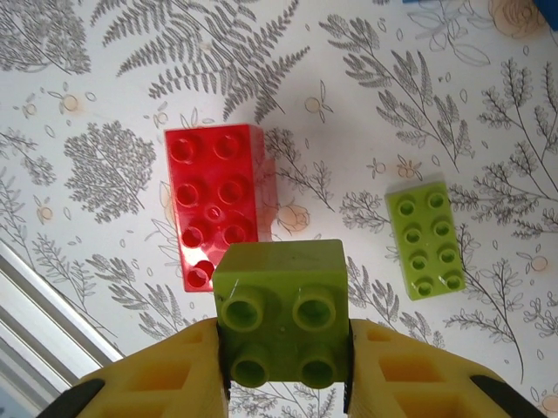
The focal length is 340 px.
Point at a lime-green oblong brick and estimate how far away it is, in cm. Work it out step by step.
Pixel: (425, 242)
Endpoints: (414, 186), (439, 294)
Span in the image = sqrt((439 - 414)^2 + (294 - 186)^2) = 111 px
Real span ≈ 6.4 cm
Distance from the camera = focal length * real span / span in the image = 340 * 6.4 / 111 = 19.6 cm
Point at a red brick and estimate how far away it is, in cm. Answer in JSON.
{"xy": [214, 205], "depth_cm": 13.0}
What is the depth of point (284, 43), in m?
0.186
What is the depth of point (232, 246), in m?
0.097
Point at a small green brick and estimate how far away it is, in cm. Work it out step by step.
Pixel: (281, 313)
Endpoints: (277, 242), (287, 381)
Span in the image = sqrt((287 - 277)^2 + (381 - 242)^2) = 139 px
Real span ≈ 3.6 cm
Distance from the camera = focal length * real span / span in the image = 340 * 3.6 / 139 = 8.8 cm
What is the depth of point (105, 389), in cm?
6.1
